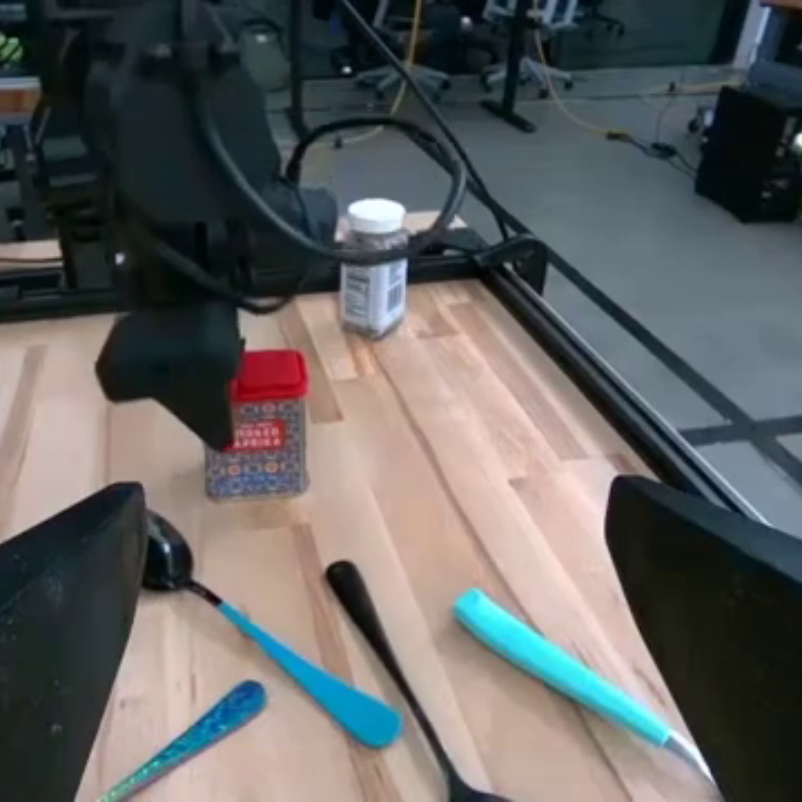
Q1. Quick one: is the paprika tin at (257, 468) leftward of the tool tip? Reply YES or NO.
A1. YES

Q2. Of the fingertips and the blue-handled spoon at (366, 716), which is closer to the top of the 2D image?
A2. The fingertips are nearer the top of the 2D image than the blue-handled spoon at (366, 716).

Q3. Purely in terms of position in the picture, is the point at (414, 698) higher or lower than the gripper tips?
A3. The point at (414, 698) is lower in the picture.

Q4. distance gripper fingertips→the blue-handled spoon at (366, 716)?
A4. The gap between the jaw tips and the blue-handled spoon at (366, 716) is about 25.2 cm.

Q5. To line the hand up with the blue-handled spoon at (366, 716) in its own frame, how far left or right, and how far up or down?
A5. Aligning the claw with the blue-handled spoon at (366, 716) in the gripper's frame takes 0.7 cm to the right and 19.5 cm down.

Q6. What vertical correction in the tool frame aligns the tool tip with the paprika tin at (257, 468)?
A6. In the tool frame, the vertical correction needed to align with the paprika tin at (257, 468) is 14.0 cm down.

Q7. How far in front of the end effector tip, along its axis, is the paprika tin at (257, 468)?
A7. The forward offset of the paprika tin at (257, 468) from the gripper's fingertips along the approach axis is 30.2 cm.

